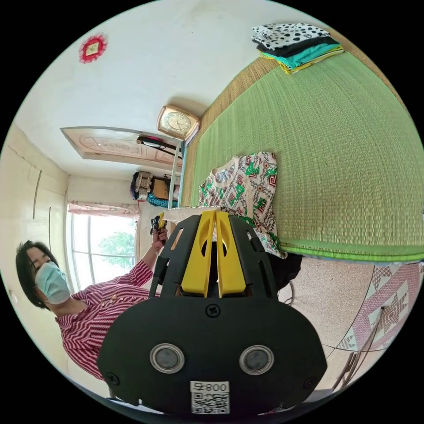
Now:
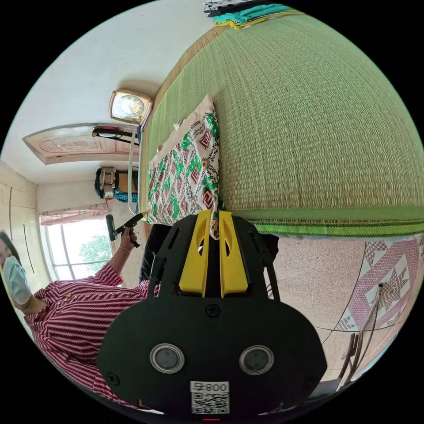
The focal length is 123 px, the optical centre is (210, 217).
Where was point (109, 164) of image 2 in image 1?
[147, 170]
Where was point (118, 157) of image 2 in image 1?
[156, 164]
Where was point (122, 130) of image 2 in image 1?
[165, 142]
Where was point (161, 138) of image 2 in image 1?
[214, 162]
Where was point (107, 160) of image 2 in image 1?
[145, 166]
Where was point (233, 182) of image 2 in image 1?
[283, 219]
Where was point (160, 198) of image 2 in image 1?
hidden
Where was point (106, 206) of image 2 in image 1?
[137, 207]
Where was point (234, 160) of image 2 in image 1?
[286, 205]
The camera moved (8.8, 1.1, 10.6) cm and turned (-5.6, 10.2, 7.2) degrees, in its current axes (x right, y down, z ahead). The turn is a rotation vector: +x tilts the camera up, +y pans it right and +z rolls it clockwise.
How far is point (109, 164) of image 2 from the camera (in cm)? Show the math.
Same point in image 1: (147, 170)
Lens distortion: too large to triangulate
Depth ~ 145.2 cm
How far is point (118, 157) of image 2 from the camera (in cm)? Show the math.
Same point in image 1: (156, 164)
Lens distortion: too large to triangulate
Depth ~ 140.1 cm
